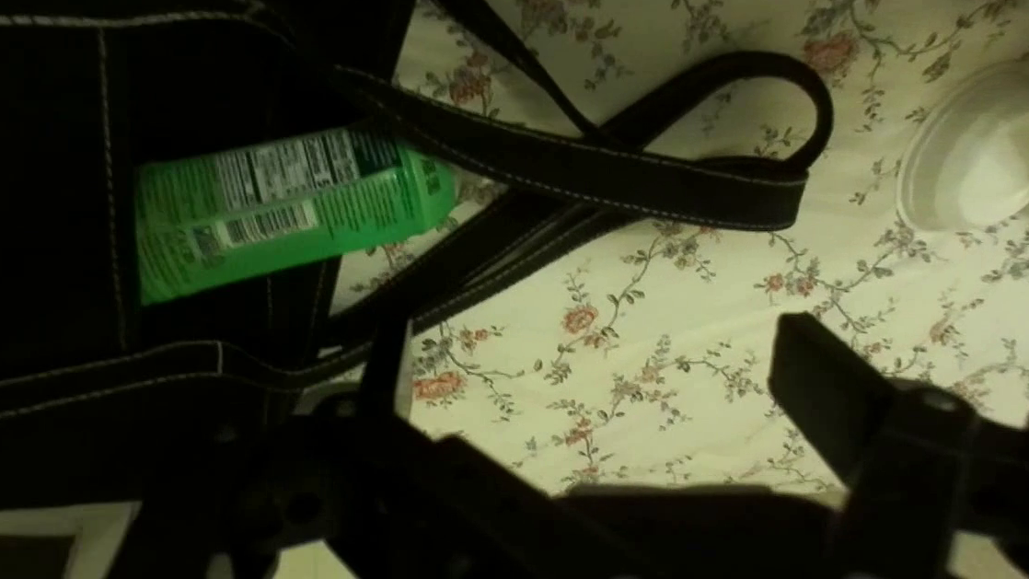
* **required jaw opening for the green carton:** 6.0 centimetres
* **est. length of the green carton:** 14.6 centimetres
